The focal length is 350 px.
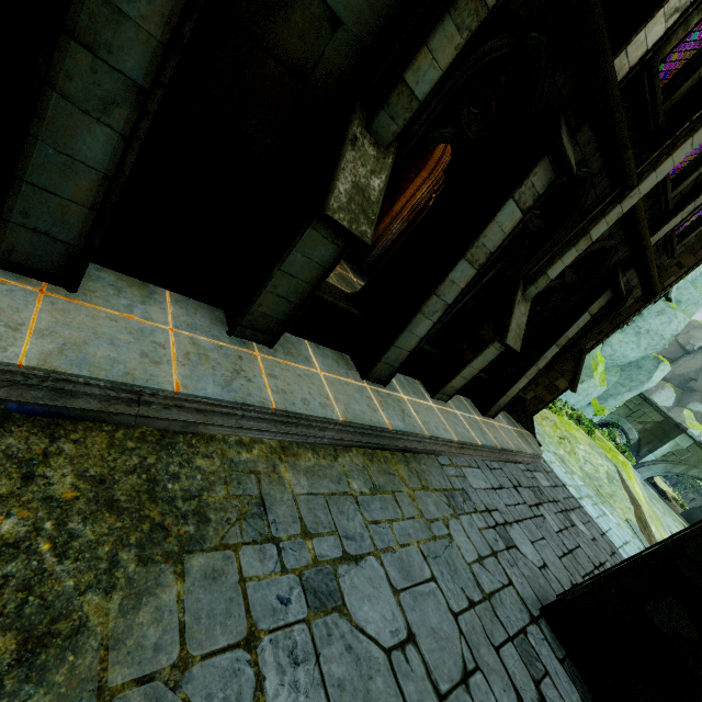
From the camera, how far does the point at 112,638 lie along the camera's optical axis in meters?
2.08

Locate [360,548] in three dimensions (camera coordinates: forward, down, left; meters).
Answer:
(3.81, 2.15, -0.10)

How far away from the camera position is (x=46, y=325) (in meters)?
2.94

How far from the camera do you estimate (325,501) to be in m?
3.97

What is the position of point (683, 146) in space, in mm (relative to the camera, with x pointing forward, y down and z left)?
(6109, -3561, -5794)

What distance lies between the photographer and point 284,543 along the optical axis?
3.26 m

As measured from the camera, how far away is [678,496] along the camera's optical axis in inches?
1673

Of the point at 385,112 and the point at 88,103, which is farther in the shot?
the point at 385,112

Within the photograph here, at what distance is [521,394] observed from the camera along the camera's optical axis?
37.3 feet

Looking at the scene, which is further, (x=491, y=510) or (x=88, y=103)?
(x=491, y=510)

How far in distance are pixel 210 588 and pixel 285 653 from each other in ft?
2.45

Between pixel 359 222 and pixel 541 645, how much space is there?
19.5ft

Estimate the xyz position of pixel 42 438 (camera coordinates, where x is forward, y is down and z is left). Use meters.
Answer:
(2.58, 0.64, 2.27)

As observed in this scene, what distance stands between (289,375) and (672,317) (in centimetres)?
2381

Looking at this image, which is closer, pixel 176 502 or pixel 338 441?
pixel 176 502

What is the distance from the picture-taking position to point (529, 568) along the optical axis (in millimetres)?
5910

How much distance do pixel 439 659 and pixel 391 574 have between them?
830 millimetres

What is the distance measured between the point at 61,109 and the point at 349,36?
2.67m

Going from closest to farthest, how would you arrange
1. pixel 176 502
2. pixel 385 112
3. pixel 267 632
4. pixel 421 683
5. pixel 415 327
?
pixel 267 632, pixel 176 502, pixel 421 683, pixel 385 112, pixel 415 327

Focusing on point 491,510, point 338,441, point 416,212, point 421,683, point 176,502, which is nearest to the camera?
point 176,502

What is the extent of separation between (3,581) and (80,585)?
369mm

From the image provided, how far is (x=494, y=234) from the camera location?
18.2ft

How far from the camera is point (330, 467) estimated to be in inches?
176
